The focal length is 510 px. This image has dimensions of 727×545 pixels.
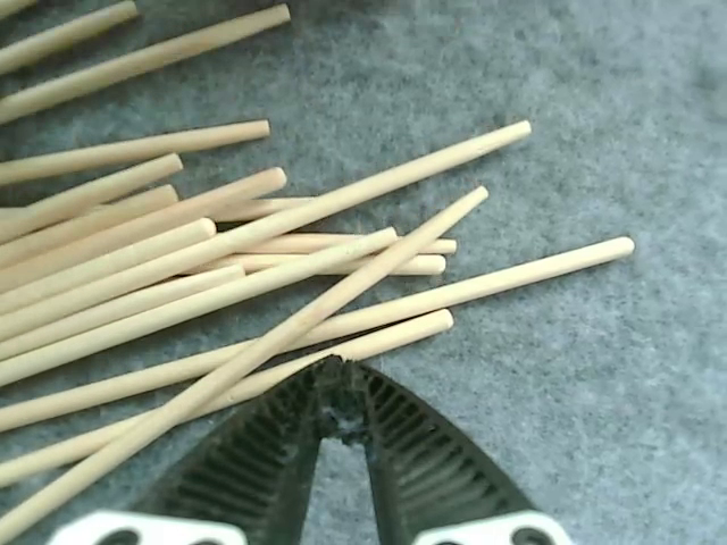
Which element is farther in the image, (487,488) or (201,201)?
(201,201)

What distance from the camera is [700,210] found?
0.513ft

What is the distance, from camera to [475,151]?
0.147 metres

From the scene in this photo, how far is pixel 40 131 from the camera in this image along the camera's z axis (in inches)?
5.52

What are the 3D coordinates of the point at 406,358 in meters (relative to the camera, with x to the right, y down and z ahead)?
(0.008, 0.024, 0.141)

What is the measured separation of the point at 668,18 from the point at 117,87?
0.172 metres

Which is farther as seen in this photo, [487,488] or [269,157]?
[269,157]

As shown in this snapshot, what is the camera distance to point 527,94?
0.516ft

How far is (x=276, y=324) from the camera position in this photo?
0.455ft

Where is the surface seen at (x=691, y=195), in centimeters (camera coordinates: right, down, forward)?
(9.6, -2.3, 15.7)

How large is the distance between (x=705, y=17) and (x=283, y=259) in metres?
0.159

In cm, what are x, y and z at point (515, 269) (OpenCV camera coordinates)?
(3.9, -0.1, 14.5)

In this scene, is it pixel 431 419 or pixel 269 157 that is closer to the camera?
pixel 431 419

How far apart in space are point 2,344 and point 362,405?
90mm

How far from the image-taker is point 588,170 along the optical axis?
155 millimetres

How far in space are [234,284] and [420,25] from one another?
9.7 cm

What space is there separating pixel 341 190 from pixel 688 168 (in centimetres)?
10.8

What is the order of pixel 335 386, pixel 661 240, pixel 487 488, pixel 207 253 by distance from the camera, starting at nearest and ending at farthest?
pixel 487 488
pixel 335 386
pixel 207 253
pixel 661 240

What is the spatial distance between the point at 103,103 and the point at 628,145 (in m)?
0.154

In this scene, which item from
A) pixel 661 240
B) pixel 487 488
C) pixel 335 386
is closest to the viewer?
pixel 487 488

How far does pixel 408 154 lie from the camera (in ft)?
0.493

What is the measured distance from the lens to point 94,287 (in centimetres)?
12.7

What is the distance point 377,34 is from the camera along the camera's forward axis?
0.510 feet
